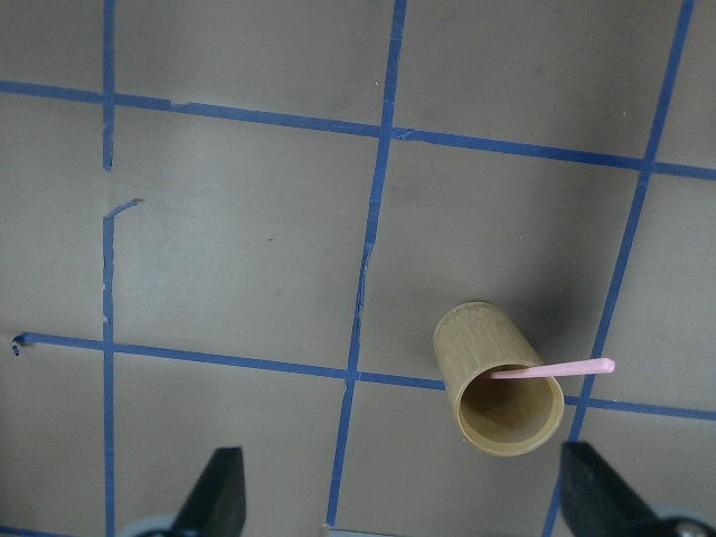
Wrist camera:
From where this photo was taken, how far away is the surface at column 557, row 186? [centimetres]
47.3 cm

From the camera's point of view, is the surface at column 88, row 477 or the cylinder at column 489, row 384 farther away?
the surface at column 88, row 477

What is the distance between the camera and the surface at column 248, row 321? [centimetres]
51.1 cm

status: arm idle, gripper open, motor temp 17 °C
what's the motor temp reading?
The motor temp is 17 °C.

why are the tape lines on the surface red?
They're not, the tape is blue.

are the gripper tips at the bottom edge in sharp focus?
No, they're blurry.

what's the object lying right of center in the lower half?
It's a hollow tan cylinder, open at the near end, with a pink stick-like thing poking out.

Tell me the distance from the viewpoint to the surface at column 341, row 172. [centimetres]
47.1 cm

